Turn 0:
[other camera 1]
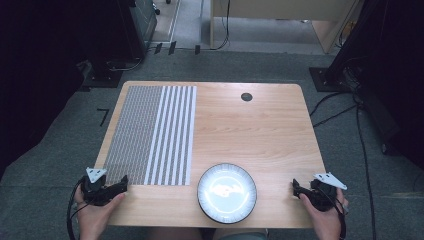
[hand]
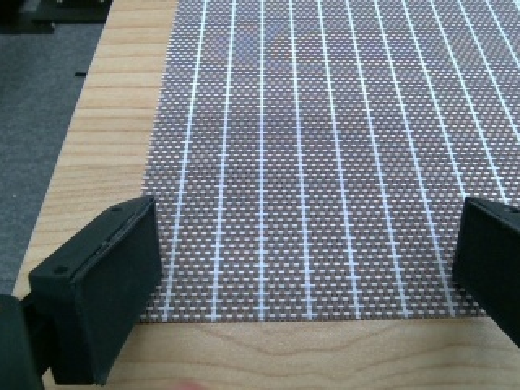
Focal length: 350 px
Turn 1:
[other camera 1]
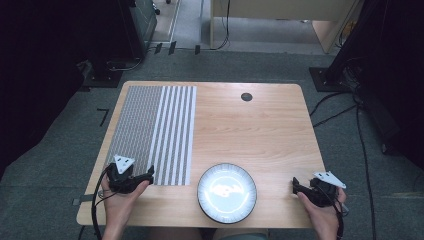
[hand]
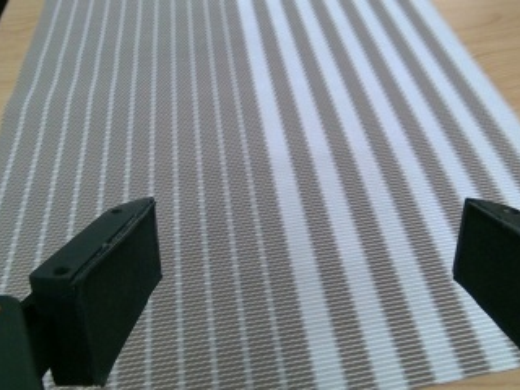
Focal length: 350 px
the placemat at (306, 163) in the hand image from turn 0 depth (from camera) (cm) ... 11.5
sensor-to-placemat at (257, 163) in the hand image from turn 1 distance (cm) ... 18.9
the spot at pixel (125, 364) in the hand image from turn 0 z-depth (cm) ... 9.0
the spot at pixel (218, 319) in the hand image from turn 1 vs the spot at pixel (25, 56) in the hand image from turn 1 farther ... spot at pixel (25, 56) in the hand image from turn 1
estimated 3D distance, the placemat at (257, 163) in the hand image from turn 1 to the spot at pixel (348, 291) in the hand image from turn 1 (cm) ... 8.0
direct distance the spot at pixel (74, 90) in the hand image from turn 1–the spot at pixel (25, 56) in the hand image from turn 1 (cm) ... 5.6
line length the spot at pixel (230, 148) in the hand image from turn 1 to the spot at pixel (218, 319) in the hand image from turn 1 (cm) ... 9.1
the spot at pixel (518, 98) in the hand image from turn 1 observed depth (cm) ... 21.0
